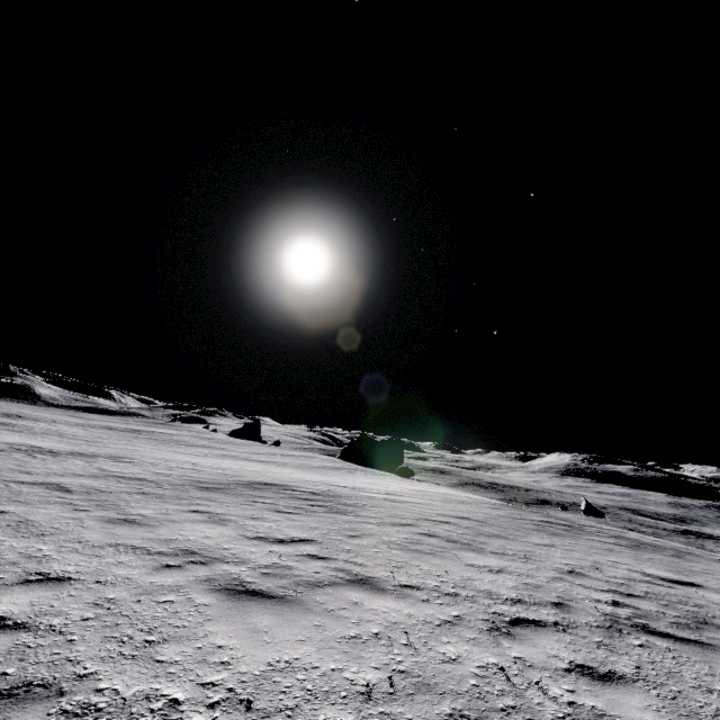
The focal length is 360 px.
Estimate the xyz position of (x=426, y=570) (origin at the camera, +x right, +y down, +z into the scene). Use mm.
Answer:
(1175, 3703, 6320)

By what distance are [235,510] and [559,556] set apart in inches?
334

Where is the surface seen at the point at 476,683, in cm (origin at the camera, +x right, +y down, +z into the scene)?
(105, 293, 326)

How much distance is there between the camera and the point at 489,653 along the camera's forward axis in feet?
12.5

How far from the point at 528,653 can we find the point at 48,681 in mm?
4398

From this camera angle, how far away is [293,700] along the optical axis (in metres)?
2.75

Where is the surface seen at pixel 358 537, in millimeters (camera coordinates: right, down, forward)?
(-38, 3984, 8094)

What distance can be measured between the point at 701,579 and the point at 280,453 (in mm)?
48407

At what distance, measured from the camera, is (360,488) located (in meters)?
19.2

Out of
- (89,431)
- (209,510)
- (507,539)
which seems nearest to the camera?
(209,510)

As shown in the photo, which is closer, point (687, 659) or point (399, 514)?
point (687, 659)

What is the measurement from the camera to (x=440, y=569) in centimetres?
648

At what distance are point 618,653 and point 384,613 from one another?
278 cm

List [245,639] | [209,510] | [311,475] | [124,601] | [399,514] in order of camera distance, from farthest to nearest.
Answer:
[311,475]
[399,514]
[209,510]
[124,601]
[245,639]

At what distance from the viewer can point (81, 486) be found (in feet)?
34.7

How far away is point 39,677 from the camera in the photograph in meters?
2.65

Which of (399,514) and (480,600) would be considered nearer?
(480,600)

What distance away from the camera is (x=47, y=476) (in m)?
11.8

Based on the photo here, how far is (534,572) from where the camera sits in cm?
726

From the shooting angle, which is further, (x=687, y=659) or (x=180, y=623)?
(x=687, y=659)

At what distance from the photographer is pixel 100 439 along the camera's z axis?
36.2 meters

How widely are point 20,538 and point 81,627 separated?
337cm

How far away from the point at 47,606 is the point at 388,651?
3.46 metres
